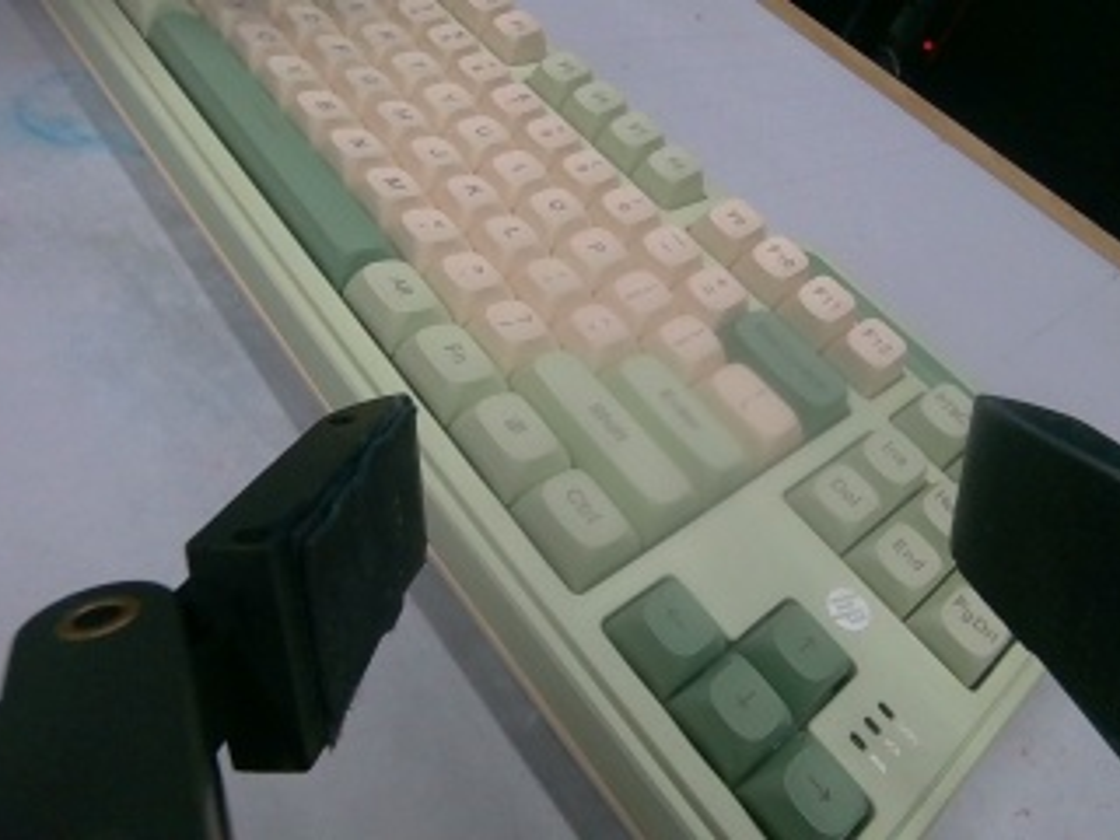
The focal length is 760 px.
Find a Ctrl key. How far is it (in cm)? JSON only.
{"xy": [572, 516], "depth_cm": 15.3}
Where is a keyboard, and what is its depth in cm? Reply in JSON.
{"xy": [694, 418], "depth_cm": 17.9}
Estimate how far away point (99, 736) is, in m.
0.051
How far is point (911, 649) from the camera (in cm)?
16.2
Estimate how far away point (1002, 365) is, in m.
0.298
